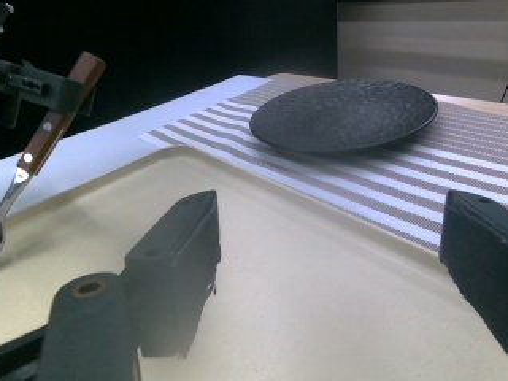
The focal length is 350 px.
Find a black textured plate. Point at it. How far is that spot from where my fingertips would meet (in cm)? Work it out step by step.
Where the fingertips would meet: at (326, 210), depth ≈ 11.2 cm
Black textured plate: at (345, 115), depth ≈ 41.0 cm
Ahead = object depth - fingertip depth = 41.0 - 11.2 = 29.8 cm
Right of the fingertips ≈ 4.6 cm
Down from the fingertips ≈ -9.5 cm
Straight-line distance = √(ahead² + right² + down²) = √(29.8² + 4.6² + (-9.5)²) = 31.6 cm
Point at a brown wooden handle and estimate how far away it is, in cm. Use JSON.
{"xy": [86, 73], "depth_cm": 24.2}
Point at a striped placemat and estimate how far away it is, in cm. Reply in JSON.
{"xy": [502, 157], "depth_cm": 30.3}
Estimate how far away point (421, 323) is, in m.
0.178
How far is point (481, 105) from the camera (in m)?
0.453
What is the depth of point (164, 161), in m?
0.378
